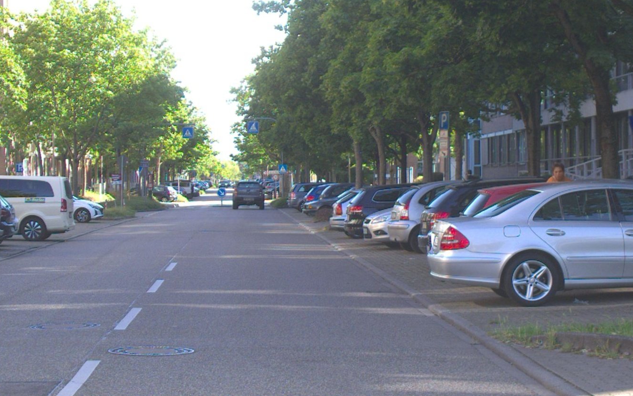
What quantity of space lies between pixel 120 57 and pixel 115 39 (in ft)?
9.90

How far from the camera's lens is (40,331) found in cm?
1667

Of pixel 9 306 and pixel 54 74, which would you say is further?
pixel 54 74

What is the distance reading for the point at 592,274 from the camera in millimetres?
19421

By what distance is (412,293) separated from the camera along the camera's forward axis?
23089 mm

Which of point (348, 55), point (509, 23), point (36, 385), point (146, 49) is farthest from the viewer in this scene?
point (146, 49)

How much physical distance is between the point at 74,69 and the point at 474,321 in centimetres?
5724

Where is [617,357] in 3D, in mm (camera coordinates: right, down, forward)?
(2532, 1329, 13770)

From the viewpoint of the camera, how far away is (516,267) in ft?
63.6

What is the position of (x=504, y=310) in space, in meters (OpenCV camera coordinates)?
(2.23, 1.32, 19.32)

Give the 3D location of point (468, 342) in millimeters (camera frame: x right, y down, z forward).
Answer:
(1492, 1411, 16083)

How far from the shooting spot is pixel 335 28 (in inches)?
2043

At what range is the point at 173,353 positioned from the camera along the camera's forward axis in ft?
48.2

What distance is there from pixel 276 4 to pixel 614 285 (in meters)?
45.6

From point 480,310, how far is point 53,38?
59608 mm

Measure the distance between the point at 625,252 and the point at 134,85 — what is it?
185 ft

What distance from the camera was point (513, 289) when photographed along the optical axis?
824 inches

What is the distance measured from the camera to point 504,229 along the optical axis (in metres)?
19.5

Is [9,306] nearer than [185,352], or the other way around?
[185,352]

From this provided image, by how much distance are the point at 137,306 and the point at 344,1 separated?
2916cm

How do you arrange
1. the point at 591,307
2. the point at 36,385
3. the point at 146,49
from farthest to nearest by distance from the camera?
the point at 146,49 > the point at 591,307 > the point at 36,385

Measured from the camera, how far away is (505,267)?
763 inches

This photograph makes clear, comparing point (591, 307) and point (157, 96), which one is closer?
point (591, 307)
